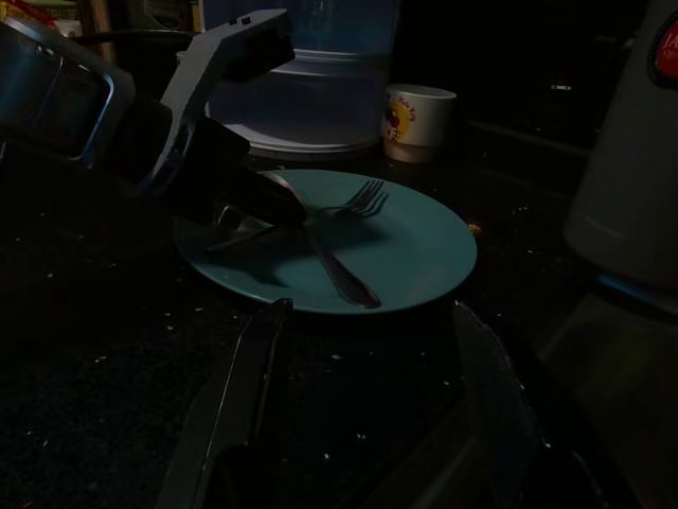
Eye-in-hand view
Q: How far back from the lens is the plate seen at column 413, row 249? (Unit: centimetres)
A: It's 32.6 cm away.
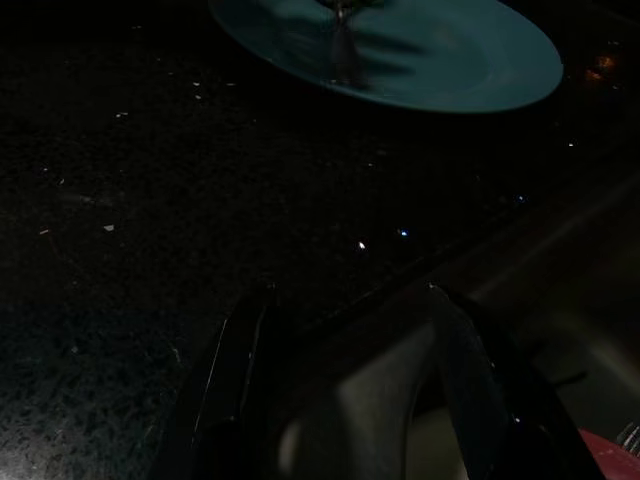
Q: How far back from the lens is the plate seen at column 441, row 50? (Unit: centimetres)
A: It's 25.8 cm away.
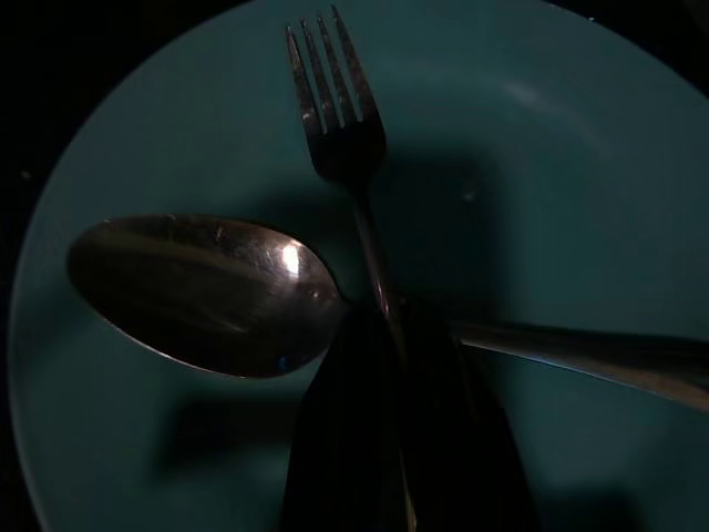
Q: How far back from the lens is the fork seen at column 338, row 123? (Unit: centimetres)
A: It's 12.3 cm away.
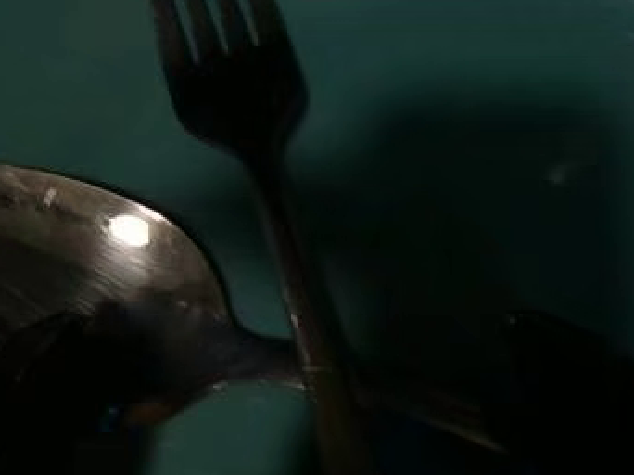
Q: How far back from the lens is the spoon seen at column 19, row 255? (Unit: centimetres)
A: It's 11.4 cm away.
